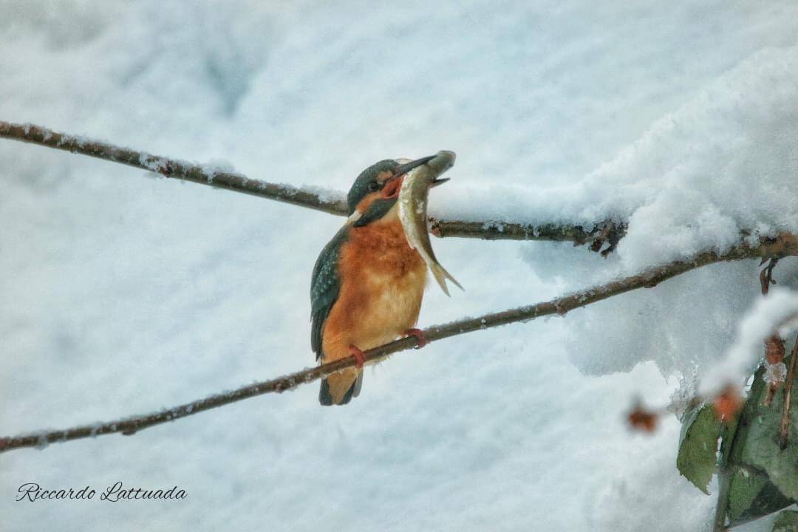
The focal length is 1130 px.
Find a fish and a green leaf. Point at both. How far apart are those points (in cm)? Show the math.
Fish: pixel (418, 211), depth ~ 51.6 cm
Green leaf: pixel (699, 447), depth ~ 53.4 cm
Gap in the image plane ~ 17.3 cm
Depth gap = 53.4 - 51.6 = 1.8 cm
Distance = sqrt(gap in the image plane**2 + depth gap**2) = sqrt(17.3**2 + 1.8**2) = 17.4 cm
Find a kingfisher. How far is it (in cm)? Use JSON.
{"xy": [366, 280], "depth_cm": 65.0}
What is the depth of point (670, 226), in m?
0.535
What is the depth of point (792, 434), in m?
0.521
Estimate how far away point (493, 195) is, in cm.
59.1
